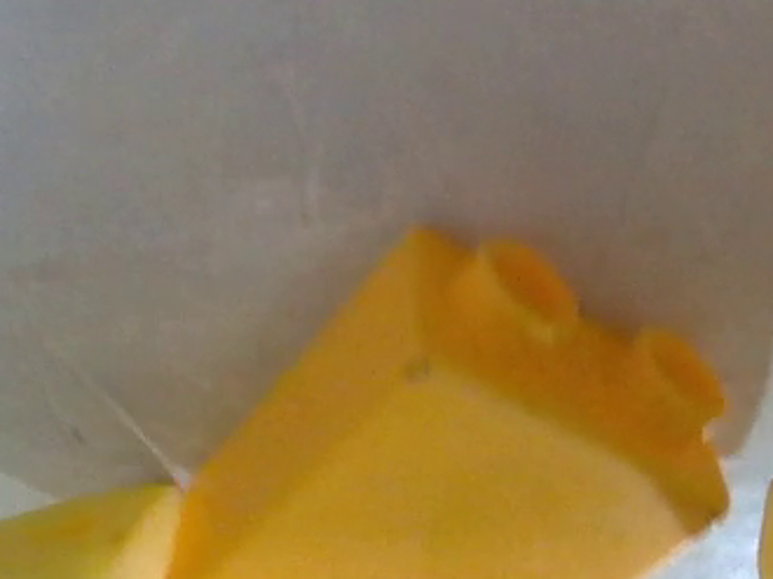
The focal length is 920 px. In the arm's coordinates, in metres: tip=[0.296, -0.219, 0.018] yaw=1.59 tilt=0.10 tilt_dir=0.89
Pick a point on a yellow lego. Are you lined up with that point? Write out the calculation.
Yellow lego: at (436, 537)
Going straight down, the gripper lands at: (474, 524)
Error right in the image ≈ -0.005 m
Error up in the image ≈ 0.015 m
Image right, in the arm's axes = (cos(yaw), sin(yaw)) = (cos(1.59), sin(1.59)) = (-0.019, 1.000)
Image up, in the arm's axes = (-sin(yaw), cos(yaw)) = (-1.000, -0.019)
Move = error right × image right + error up × image up = -0.005 × (-0.019, 1.000) + 0.015 × (-1.000, -0.019) = (-0.015, -0.005) m
Target = tip + move = (0.296, -0.219) + (-0.015, -0.005) = (0.281, -0.224) m
Length of the move = √((-0.015)² + (-0.005)²) = 0.016 m
Lined up (within 0.02 m)? 0.016 < 0.02, so yes
